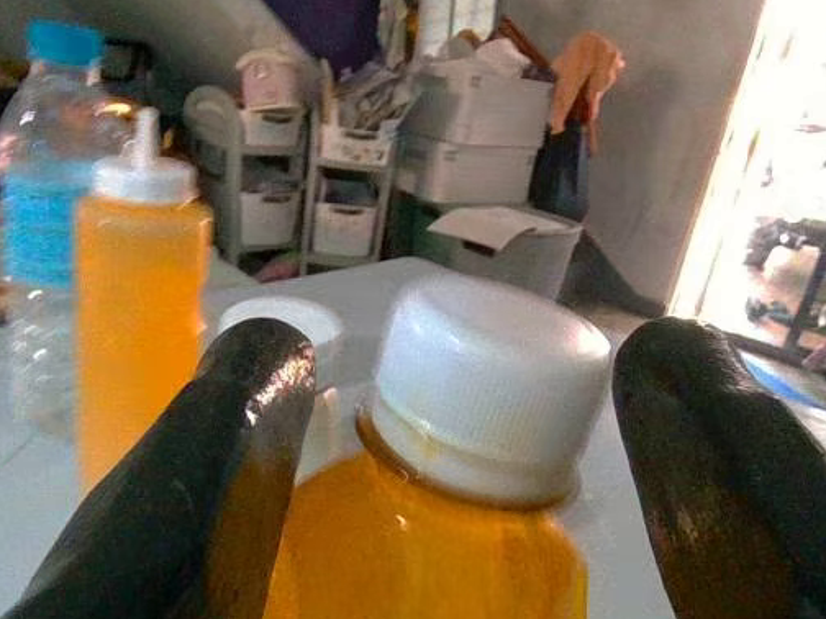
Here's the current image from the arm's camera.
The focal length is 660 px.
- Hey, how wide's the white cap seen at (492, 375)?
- About 2.9 cm.
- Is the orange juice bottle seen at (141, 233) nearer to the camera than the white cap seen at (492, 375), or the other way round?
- The white cap.
